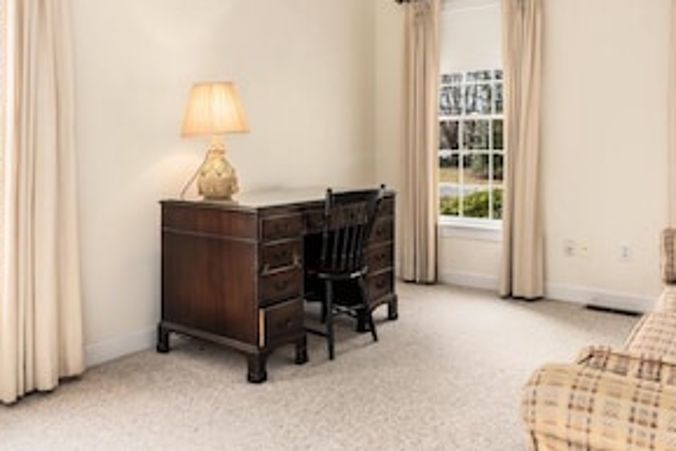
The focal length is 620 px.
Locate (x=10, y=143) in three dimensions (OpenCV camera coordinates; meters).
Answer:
(-1.47, -0.38, 2.77)

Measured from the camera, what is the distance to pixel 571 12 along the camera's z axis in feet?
14.0

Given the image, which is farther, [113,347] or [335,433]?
[113,347]

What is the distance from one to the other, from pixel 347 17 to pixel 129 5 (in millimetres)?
2130

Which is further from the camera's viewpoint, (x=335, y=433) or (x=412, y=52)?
(x=412, y=52)

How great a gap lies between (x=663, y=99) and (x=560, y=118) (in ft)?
2.24

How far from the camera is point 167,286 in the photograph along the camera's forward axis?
357 cm

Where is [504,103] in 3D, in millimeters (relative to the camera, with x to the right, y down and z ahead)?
(1269, -943, 4631)

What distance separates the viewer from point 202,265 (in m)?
3.38

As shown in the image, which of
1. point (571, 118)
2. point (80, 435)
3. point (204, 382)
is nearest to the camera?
point (80, 435)

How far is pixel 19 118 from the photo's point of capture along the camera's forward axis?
278 centimetres

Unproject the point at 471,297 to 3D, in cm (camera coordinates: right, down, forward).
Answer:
(99, 51, 470)

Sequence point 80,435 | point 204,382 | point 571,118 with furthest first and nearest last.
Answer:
point 571,118, point 204,382, point 80,435

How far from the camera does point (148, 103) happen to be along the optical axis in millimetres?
3446

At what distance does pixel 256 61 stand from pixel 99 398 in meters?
2.28

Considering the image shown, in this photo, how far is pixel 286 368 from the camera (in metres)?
3.37

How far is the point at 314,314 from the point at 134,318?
125 centimetres

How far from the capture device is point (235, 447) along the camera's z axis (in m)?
2.54

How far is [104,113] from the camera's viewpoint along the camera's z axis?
10.6ft

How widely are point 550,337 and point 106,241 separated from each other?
8.52 feet

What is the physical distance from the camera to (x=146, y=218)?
11.6ft

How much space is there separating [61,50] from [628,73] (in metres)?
3.52

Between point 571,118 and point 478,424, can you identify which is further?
point 571,118
